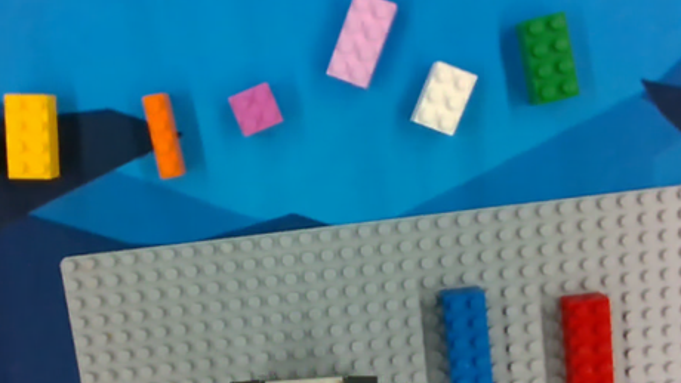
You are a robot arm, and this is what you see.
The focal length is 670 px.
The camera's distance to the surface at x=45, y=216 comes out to 27 centimetres.
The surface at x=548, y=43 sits 26 centimetres from the camera.
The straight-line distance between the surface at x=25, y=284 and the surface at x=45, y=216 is 3 centimetres.
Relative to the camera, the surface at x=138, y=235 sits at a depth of 27 centimetres.
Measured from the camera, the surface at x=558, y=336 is 28 centimetres away.
